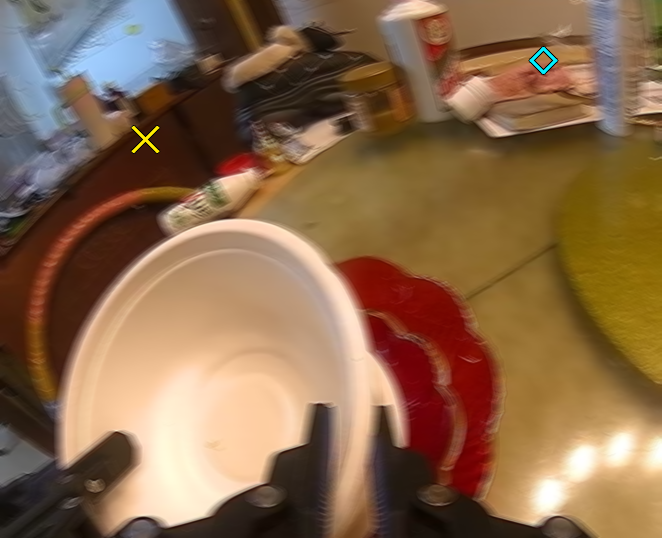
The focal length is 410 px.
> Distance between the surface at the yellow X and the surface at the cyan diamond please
approx. 44 inches
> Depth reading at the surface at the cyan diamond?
approx. 24 inches
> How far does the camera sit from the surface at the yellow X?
approx. 46 inches
